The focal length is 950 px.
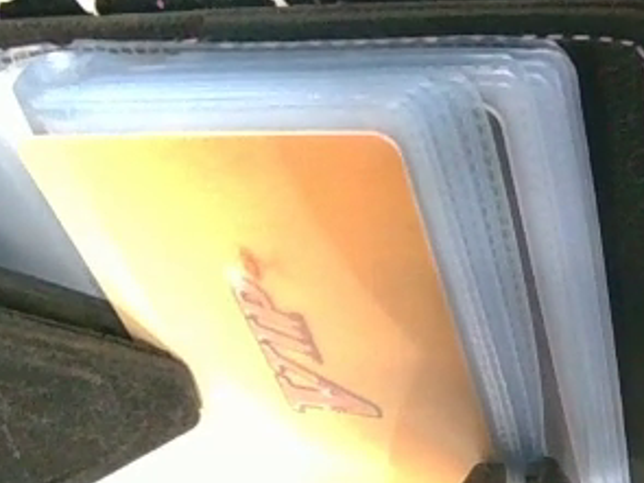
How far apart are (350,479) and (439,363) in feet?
0.120

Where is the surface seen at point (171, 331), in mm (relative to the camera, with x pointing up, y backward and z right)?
(-14, -148, -22)

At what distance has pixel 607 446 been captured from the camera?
0.457ft

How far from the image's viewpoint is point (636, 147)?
0.114 meters

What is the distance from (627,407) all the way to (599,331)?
0.82 inches

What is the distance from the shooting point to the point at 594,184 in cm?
11.9

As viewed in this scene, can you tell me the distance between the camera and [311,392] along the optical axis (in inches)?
5.70

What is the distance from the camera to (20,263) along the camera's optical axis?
0.505 ft

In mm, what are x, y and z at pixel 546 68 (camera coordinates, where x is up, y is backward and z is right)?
(20, -107, 25)

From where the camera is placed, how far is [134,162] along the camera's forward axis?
128 millimetres

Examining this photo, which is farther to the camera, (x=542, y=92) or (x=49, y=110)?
(x=49, y=110)

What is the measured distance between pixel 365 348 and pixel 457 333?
1.5 centimetres

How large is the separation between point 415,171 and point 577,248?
25 millimetres

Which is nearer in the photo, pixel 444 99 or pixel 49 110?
pixel 444 99

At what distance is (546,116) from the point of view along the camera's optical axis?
0.354 ft

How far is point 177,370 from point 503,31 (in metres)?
0.073

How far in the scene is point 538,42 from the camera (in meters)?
0.111

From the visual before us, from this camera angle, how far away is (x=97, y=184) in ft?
0.437

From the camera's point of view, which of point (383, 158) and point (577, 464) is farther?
point (577, 464)

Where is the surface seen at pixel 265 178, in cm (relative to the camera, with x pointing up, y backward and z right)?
(0.7, -12.1, -0.6)

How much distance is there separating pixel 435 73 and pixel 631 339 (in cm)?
5.1
